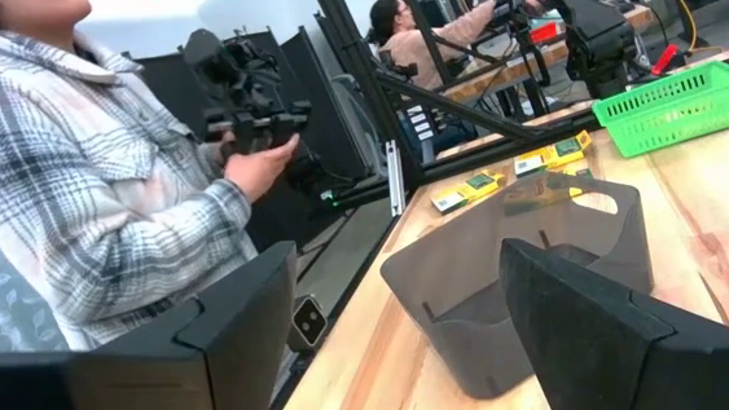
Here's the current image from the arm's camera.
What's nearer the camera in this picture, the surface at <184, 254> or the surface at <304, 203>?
the surface at <184, 254>
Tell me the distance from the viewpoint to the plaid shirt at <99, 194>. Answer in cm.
~53.7 centimetres
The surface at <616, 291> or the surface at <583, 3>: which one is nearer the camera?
the surface at <616, 291>
